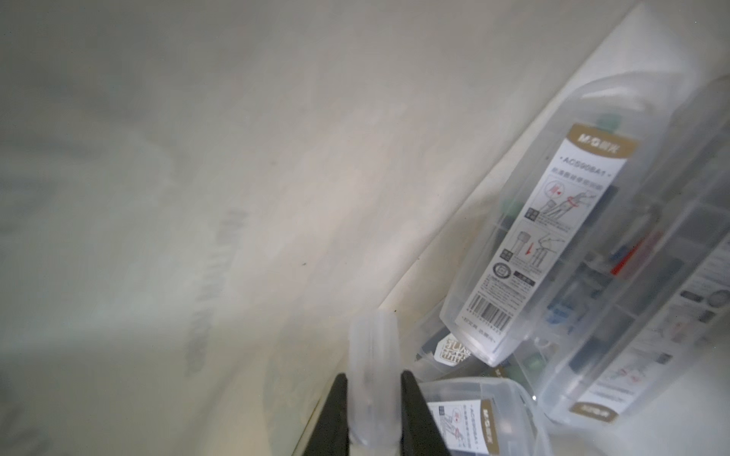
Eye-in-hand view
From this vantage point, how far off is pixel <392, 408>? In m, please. I'd estimate 0.080 meters.
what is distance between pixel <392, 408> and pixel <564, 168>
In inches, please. Roughly 5.4 inches in a straight line.
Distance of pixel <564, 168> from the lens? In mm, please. 132 millimeters, roughly.
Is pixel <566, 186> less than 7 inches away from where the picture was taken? yes
